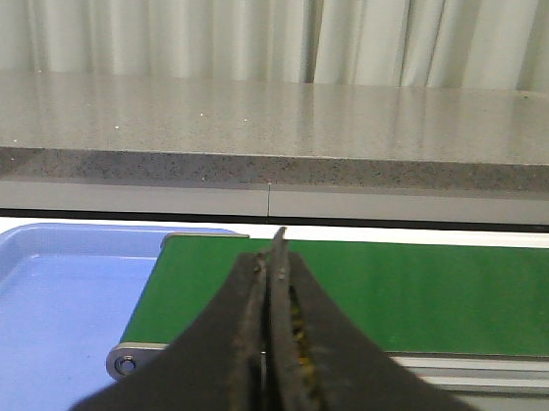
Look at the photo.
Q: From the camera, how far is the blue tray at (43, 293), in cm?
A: 46.7
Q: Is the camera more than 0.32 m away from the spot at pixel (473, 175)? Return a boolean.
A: True
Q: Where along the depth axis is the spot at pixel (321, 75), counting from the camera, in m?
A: 1.086
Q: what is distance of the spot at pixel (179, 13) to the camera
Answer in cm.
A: 101.3
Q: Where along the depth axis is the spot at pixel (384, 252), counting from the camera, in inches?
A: 17.2
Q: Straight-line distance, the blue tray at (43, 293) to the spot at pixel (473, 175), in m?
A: 0.510
